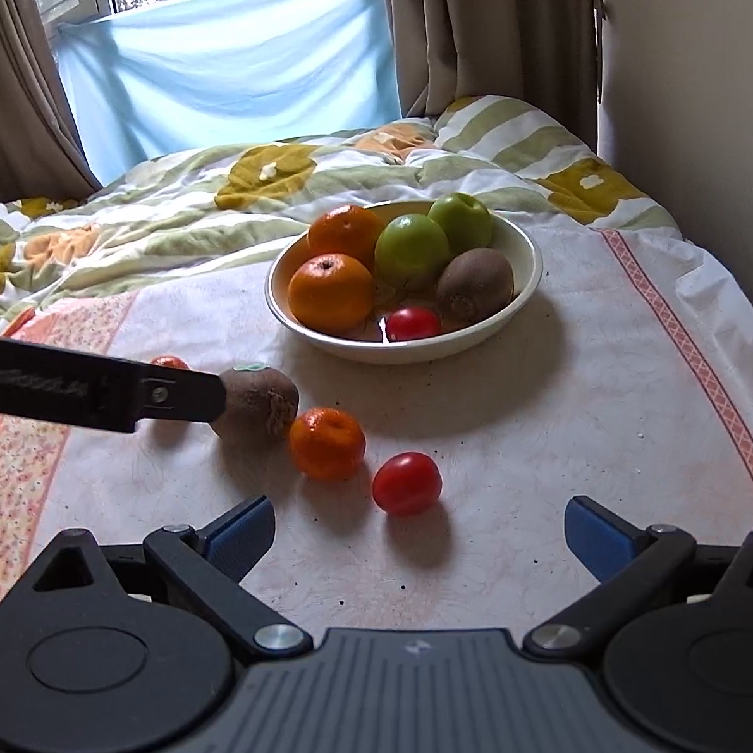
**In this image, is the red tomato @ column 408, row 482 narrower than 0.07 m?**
Yes

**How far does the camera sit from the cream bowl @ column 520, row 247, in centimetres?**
34.5 cm

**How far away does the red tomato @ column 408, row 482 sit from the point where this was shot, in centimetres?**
21.8 cm

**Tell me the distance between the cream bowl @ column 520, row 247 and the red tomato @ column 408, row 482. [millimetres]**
215 mm

